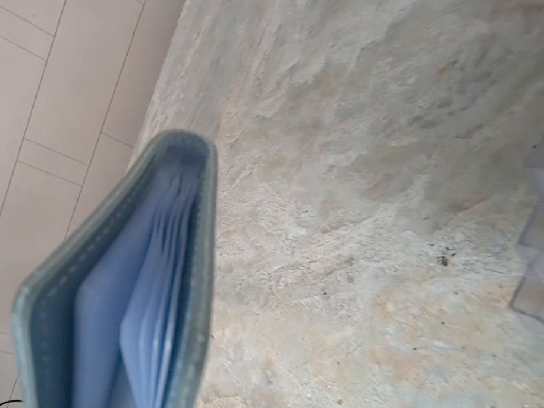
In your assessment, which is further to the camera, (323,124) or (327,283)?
(323,124)

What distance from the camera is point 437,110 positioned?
325mm

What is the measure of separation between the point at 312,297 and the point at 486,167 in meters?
0.134

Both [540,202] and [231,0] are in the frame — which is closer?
[540,202]

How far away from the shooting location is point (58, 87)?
62.4 cm

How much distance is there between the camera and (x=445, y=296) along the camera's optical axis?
277 millimetres

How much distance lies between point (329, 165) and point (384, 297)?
11.7 centimetres

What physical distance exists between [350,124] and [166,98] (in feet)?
1.169

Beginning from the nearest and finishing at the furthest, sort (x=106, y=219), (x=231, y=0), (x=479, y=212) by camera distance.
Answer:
(x=106, y=219)
(x=479, y=212)
(x=231, y=0)

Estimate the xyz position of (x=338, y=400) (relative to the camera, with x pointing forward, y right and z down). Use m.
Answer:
(0.292, 0.044, 0.130)

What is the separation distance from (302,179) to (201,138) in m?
0.285

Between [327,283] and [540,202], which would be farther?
[327,283]

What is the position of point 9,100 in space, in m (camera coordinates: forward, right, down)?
(0.576, -0.419, -0.163)

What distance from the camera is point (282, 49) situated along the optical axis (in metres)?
0.463

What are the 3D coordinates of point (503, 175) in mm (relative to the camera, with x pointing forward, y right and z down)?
(284, 124, -12)

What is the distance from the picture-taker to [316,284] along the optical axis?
0.336 m

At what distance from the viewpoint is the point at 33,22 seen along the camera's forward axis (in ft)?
1.926

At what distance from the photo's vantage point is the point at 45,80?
60.9cm

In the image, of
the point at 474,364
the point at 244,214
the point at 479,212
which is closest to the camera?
the point at 474,364

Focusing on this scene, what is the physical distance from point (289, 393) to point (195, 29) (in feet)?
1.680

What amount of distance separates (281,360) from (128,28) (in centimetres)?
59.9

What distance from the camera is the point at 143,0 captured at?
2.296 ft

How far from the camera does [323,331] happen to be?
31.8cm
